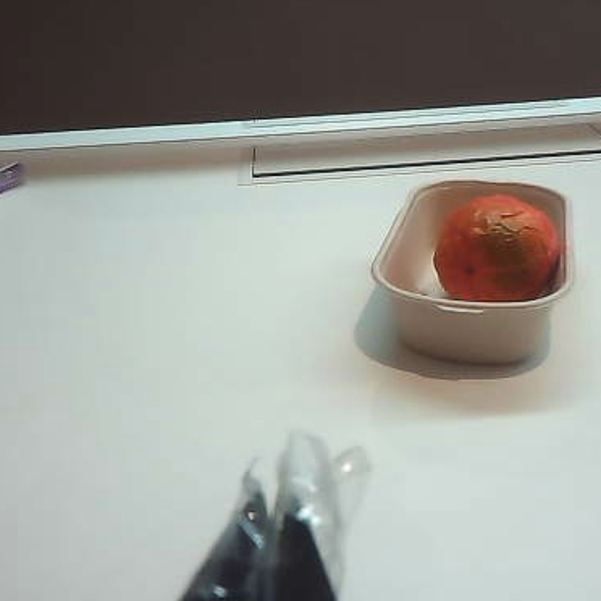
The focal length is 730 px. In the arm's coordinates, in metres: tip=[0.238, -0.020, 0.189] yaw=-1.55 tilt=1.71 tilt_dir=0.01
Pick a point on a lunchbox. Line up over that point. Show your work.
Lunchbox: at (474, 320)
Where the gripper would land: below the picture
Error right in the picture ≈ 0.069 m
Error up in the picture ≈ 0.268 m
Picture right, in the arm's axes = (cos(yaw), sin(yaw)) = (cos(-1.55), sin(-1.55)) = (0.021, -1.000)
Picture up, in the arm's axes = (-sin(yaw), cos(yaw)) = (1.000, 0.021)
Move = error right × picture right + error up × picture up = 0.069 × (0.021, -1.000) + 0.268 × (1.000, 0.021) = (0.269, -0.063) m
Goal = tip + move = (0.238, -0.020) + (0.269, -0.063) = (0.507, -0.083) m
Distance to move = √(0.269² + (-0.063)²) = 0.276 m
Lined up before moving (within 0.02 m)? 0.276 ≥ 0.02, so no
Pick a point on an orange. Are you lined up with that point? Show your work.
Orange: at (498, 247)
Where the gripper would land: below the picture
Error right in the picture ≈ 0.090 m
Error up in the picture ≈ 0.314 m
Picture right, in the arm's axes = (cos(yaw), sin(yaw)) = (cos(-1.55), sin(-1.55)) = (0.021, -1.000)
Picture up, in the arm's axes = (-sin(yaw), cos(yaw)) = (1.000, 0.021)
Move = error right × picture right + error up × picture up = 0.090 × (0.021, -1.000) + 0.314 × (1.000, 0.021) = (0.316, -0.083) m
Goal = tip + move = (0.238, -0.020) + (0.316, -0.083) = (0.554, -0.103) m
Distance to move = √(0.316² + (-0.083)²) = 0.327 m
Lined up (within 0.02 m)? 0.327 ≥ 0.02, so no
